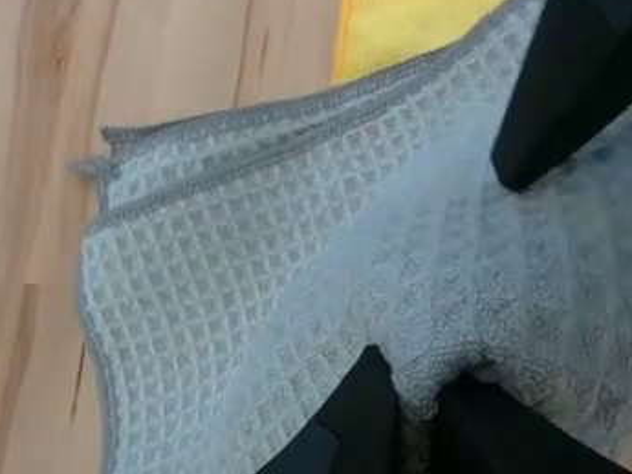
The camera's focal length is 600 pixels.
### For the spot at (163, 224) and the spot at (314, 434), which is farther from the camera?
The spot at (163, 224)

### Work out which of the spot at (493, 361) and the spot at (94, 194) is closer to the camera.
The spot at (493, 361)

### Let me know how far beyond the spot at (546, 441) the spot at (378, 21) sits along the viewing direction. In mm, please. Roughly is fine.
167 millimeters

